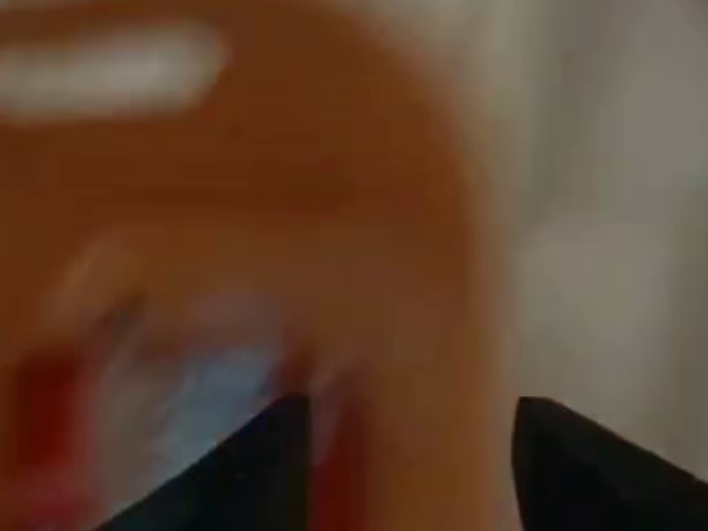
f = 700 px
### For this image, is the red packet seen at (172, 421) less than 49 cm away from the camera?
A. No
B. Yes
B.

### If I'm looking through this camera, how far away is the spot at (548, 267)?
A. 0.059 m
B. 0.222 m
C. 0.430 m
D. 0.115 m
B.

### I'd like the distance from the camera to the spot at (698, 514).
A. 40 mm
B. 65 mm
B.

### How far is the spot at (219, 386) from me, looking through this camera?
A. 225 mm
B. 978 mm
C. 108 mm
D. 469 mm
A.

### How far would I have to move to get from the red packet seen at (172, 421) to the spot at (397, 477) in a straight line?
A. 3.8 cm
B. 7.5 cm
B.

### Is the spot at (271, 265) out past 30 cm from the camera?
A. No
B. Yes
A.

